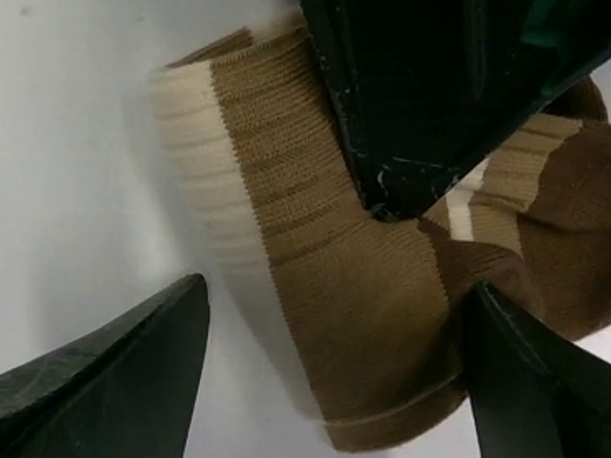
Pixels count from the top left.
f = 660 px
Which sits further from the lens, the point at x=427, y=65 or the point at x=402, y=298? the point at x=402, y=298
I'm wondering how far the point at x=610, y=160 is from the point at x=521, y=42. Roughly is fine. approximately 59 millimetres
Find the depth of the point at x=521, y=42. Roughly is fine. approximately 99 millimetres
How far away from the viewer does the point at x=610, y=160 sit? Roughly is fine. approximately 144 millimetres
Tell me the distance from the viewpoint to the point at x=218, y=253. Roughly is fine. approximately 139 millimetres
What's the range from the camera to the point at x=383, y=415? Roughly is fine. approximately 143 millimetres
